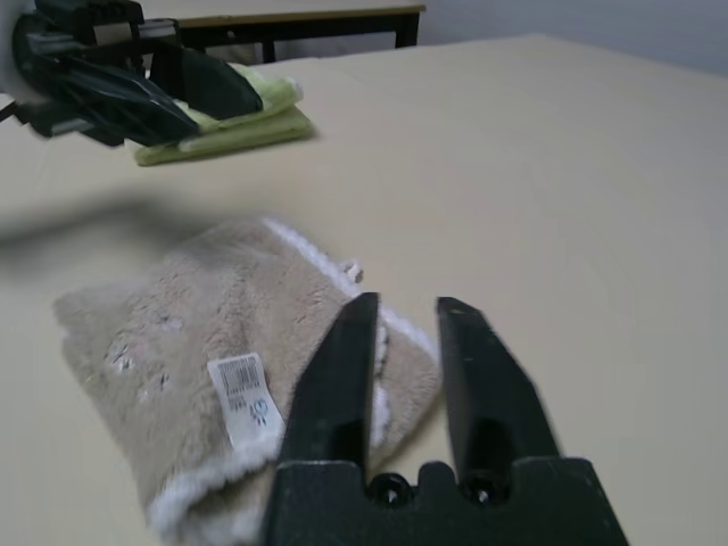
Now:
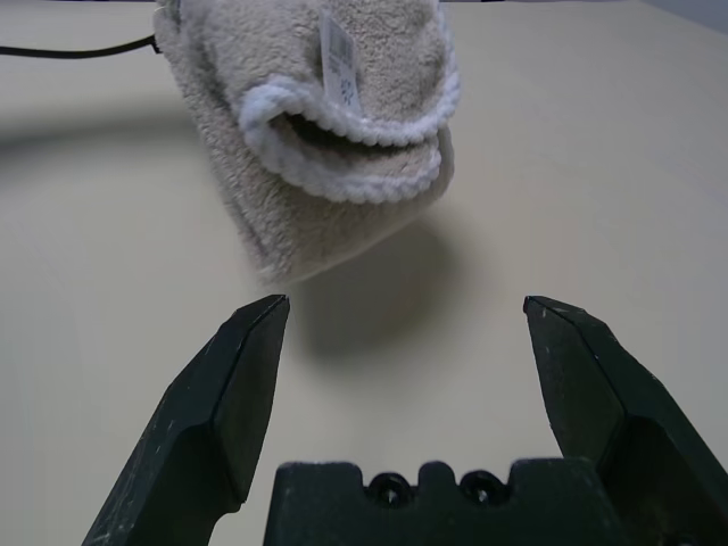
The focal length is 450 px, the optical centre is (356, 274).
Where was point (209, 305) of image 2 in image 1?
[101, 475]
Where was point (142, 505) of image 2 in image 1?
on the gripper
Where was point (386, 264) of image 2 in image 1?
hidden
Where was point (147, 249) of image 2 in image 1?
[17, 407]
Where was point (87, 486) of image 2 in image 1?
out of view
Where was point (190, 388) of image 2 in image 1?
on the gripper
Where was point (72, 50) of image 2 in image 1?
out of view
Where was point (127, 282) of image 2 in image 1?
out of view
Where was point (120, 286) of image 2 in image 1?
out of view
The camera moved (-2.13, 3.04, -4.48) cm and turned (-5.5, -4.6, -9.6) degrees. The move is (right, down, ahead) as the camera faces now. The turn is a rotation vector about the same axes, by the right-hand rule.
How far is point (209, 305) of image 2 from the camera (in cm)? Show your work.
Match in image 1: (101, 475)
Lens distortion: small
Without the rotation = (101, 475) rotated by (5.5, 4.6, 9.6) degrees = (130, 380)
Parallax in x = 130 - 209 = -79 px
Pixels from centre = 130 - 356 = -226 px
Depth = (focal length * move right - pixels from centre * move ahead) / parallax = (450 * (-2.13) - (-226) * (-4.48)) / (-79) = (-958.5 - 1012.48) / (-79) = -1970.98 / (-79) = 24.9 cm
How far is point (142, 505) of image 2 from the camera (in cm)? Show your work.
Match in image 1: it moves with the camera, so can't triangulate
Depth by eye ≈ 6.2 cm
